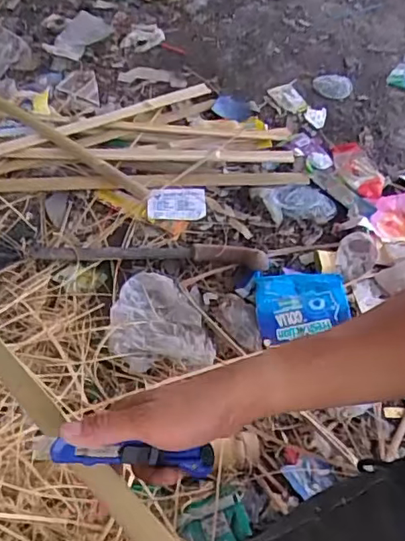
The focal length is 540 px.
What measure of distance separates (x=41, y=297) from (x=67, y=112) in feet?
1.703

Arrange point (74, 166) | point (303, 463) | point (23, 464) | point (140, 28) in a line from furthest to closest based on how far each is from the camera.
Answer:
point (140, 28) → point (74, 166) → point (303, 463) → point (23, 464)

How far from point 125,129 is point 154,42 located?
316mm

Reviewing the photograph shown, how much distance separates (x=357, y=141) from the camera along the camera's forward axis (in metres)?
1.130

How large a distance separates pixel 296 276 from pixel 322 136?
39.0 centimetres

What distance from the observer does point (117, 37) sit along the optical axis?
129.1 centimetres

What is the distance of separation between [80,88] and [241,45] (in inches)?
15.44

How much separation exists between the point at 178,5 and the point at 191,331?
943 mm

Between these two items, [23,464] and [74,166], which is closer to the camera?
[23,464]

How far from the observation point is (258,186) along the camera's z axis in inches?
40.05

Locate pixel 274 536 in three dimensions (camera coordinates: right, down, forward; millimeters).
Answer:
(57, 211, 429)

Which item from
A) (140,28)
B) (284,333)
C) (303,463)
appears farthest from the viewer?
(140,28)

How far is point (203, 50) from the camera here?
1.286 meters

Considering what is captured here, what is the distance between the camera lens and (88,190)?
992 millimetres

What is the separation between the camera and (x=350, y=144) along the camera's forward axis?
1103 millimetres

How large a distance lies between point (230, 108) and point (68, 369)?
698 millimetres

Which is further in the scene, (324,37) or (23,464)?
(324,37)

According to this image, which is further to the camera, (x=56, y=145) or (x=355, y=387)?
(x=56, y=145)

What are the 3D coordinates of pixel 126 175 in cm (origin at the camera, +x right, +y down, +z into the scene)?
(-14.4, -17.9, 100.8)

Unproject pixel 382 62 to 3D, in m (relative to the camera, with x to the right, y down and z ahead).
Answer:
(0.424, -0.489, 1.285)

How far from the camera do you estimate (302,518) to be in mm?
441

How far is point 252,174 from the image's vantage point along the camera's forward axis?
1049mm

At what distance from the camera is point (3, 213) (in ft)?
3.131
